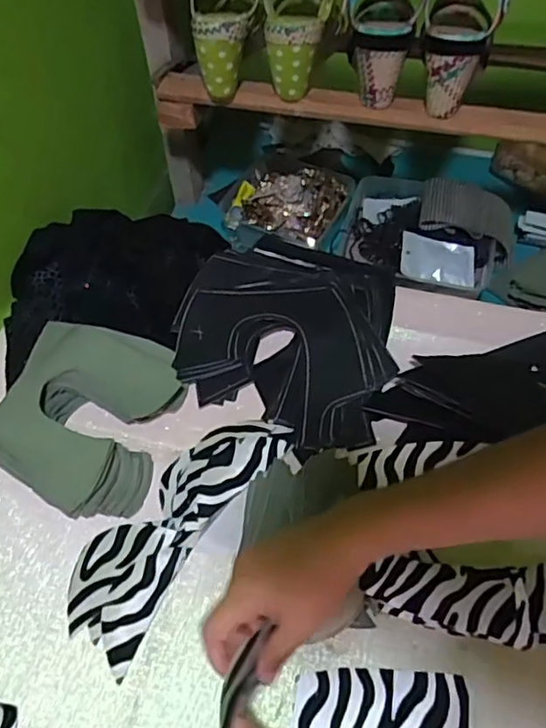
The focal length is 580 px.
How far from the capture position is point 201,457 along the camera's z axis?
541mm

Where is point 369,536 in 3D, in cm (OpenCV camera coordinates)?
(6.0, 10.9, 38.0)

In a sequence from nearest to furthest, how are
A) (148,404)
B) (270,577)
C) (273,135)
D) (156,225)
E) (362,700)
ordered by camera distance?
(270,577) < (362,700) < (148,404) < (156,225) < (273,135)

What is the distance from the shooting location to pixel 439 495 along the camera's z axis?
14.73 inches

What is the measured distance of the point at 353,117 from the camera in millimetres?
668

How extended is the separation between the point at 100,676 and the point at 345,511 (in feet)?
0.77

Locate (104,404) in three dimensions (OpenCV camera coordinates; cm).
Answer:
(-16.3, 3.9, 56.2)

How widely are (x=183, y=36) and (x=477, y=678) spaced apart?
0.77m

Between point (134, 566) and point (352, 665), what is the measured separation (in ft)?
0.61

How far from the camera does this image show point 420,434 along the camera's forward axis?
0.54 m

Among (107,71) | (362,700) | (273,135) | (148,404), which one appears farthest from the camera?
(273,135)

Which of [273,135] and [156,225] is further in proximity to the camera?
[273,135]

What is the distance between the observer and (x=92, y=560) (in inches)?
19.51

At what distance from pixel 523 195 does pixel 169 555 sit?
0.76 metres

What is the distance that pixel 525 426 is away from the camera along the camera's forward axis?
54.6 cm

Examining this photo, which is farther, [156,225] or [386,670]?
[156,225]

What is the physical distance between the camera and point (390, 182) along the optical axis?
2.837ft

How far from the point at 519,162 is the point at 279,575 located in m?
0.81

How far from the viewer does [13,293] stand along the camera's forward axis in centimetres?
61.5

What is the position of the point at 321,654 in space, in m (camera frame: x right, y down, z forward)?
(0.037, 0.221, 0.462)

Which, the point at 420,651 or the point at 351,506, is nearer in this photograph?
the point at 351,506

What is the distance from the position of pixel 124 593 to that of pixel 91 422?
16.2 cm

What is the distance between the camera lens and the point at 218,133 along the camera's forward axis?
3.394 feet
